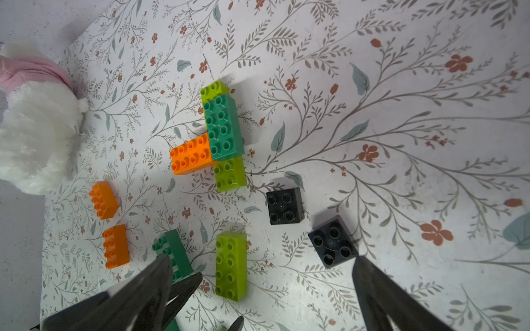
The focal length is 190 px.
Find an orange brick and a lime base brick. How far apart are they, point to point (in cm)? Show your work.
Orange brick: pixel (190, 155), depth ≈ 22.4 cm
Lime base brick: pixel (230, 242), depth ≈ 21.4 cm
Offset in the image plane ≈ 10.6 cm
Depth offset = 22.4 - 21.4 = 1.0 cm
Distance = √(offset in the image plane² + depth offset²) = √(10.6² + 1.0²) = 10.6 cm
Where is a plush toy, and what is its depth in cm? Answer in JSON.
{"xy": [52, 101], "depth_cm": 37.4}
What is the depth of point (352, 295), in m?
0.18
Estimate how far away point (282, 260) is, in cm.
20.6
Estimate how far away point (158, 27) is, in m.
0.33
